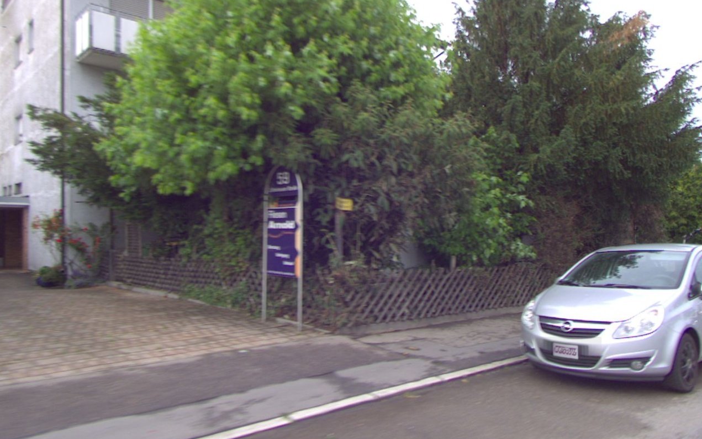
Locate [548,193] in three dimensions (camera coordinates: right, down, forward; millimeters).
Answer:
(3983, -512, 11288)

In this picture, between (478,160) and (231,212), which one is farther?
(478,160)

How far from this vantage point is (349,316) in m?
7.78

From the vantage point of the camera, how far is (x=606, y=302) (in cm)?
575

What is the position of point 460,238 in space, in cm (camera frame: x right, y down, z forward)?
(212, 34, 1075)

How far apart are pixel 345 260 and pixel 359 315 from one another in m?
0.81

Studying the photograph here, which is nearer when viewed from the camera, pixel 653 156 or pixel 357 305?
pixel 357 305

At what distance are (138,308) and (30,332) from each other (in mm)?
2492

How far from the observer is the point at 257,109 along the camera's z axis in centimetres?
736

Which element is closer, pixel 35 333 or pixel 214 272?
pixel 35 333

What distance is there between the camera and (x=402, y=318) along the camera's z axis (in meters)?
8.60

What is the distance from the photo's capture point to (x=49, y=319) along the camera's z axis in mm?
8518

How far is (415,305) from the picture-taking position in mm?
9238

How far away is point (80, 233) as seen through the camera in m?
14.9

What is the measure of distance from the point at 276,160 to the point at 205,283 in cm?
396

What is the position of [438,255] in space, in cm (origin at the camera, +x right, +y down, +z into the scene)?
(182, 72, 1152)

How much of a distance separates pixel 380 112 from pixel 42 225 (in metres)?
11.5

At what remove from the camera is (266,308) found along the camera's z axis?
29.7 ft

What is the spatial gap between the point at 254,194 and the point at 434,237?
3.64m

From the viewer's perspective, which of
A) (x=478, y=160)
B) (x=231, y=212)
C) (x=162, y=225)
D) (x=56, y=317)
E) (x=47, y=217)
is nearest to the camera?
(x=56, y=317)

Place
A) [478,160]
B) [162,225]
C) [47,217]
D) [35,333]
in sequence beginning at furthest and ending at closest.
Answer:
1. [47,217]
2. [162,225]
3. [478,160]
4. [35,333]

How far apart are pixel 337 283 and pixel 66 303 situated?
5979 millimetres

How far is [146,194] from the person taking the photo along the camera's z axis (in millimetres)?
11215
